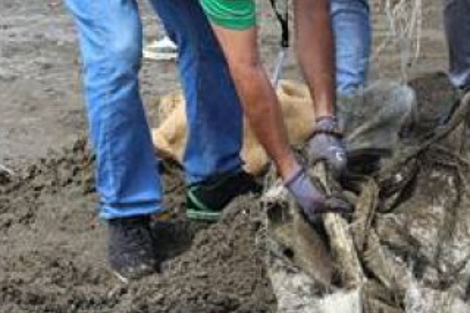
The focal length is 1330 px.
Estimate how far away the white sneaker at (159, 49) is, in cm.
655.1
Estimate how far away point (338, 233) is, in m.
3.863
